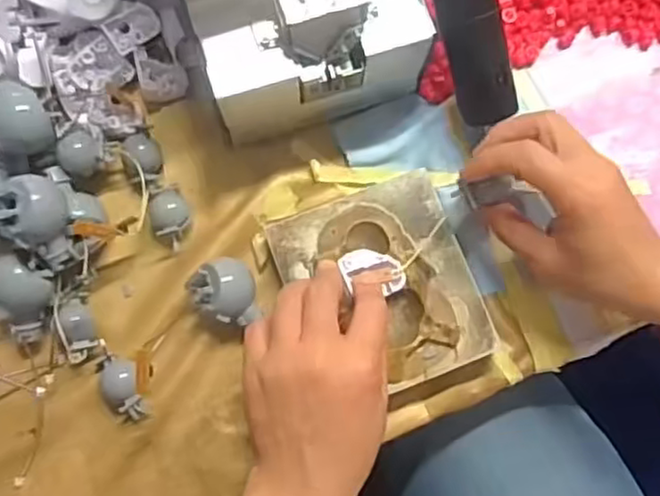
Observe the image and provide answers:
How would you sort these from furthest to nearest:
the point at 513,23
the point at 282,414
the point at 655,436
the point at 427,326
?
the point at 655,436 > the point at 513,23 > the point at 427,326 > the point at 282,414

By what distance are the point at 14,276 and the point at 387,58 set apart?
257 millimetres

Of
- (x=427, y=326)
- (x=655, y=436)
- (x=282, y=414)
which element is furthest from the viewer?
(x=655, y=436)

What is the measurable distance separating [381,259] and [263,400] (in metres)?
0.11

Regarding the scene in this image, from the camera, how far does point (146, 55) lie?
0.44 m

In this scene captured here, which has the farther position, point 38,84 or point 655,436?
point 655,436

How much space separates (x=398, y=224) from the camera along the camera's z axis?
40.6cm

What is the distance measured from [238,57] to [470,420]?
0.913 ft

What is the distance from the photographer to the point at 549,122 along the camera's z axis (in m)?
0.36

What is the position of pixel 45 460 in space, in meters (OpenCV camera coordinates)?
(-0.168, 0.125, 0.406)

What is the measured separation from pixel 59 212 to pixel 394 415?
0.737ft

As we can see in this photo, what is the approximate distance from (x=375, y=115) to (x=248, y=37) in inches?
4.43

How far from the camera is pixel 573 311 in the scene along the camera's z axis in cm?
42.2

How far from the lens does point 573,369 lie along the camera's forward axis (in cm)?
110.1

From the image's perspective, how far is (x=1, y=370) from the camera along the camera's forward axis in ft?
1.37

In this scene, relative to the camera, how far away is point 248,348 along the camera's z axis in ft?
1.16

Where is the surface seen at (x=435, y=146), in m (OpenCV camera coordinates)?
(0.068, -0.065, 0.440)

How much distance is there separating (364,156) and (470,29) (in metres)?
0.10

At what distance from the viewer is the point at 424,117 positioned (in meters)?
0.44

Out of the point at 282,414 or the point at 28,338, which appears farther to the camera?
the point at 28,338

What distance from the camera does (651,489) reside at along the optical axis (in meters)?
1.04

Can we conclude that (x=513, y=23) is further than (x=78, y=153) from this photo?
Yes

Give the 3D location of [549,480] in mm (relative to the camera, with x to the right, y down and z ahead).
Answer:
(145, 153, 453)
